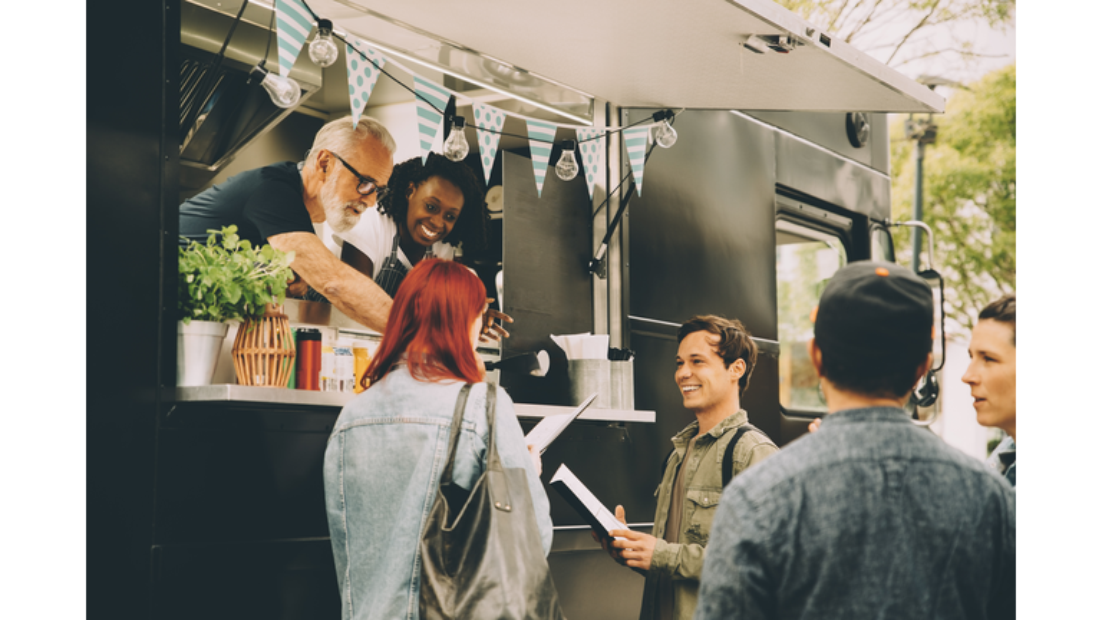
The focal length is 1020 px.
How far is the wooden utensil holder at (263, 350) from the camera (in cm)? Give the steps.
Edges: (268, 303), (268, 386)
Actual size ≈ 31.1 cm
Size in the image = 386 - 303 = 83 px
Depth = focal length * actual size / size in the image = 1020 * 31.1 / 83 = 382.2 cm
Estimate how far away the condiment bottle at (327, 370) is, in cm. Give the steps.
Edges: (328, 345), (328, 391)
Actual size ≈ 19.6 cm
Size in the image = 391 - 345 = 46 px
Depth = focal length * actual size / size in the image = 1020 * 19.6 / 46 = 434.6 cm
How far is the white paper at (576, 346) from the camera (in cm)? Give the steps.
Edges: (550, 337), (608, 337)
Actual size ≈ 32.0 cm
Size in the image = 608 - 550 = 58 px
Depth = focal length * actual size / size in the image = 1020 * 32.0 / 58 = 562.8 cm
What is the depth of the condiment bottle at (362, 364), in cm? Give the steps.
Edges: (361, 343), (363, 391)
Actual size ≈ 21.6 cm
Size in the image = sqrt((363 - 361)^2 + (391 - 343)^2) = 48 px
Depth = focal length * actual size / size in the image = 1020 * 21.6 / 48 = 459.0 cm
